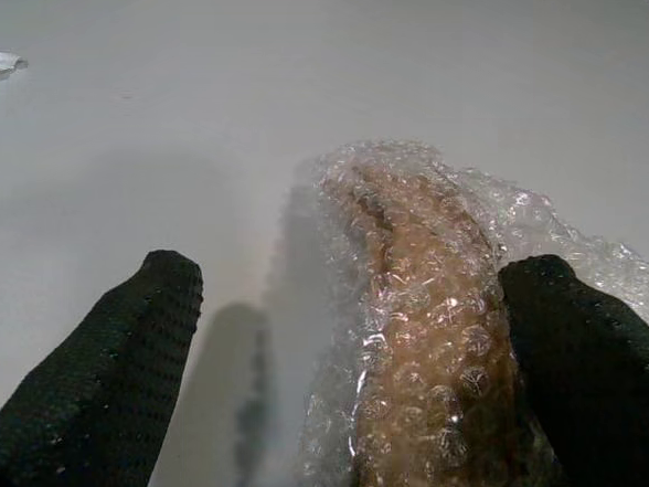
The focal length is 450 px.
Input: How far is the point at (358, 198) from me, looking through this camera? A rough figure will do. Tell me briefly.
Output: Maybe 115 millimeters.
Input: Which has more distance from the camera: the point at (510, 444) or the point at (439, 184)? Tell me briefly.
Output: It's the point at (439, 184).
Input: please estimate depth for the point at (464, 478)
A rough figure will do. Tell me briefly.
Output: 74 millimeters or so.
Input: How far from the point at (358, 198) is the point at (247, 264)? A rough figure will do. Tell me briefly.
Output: Just about 37 millimeters.
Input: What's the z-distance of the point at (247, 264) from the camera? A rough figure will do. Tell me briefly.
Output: Its depth is about 127 millimeters.
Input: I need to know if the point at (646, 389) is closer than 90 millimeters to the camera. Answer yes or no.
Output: Yes.
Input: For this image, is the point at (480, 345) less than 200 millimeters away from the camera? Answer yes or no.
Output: Yes.
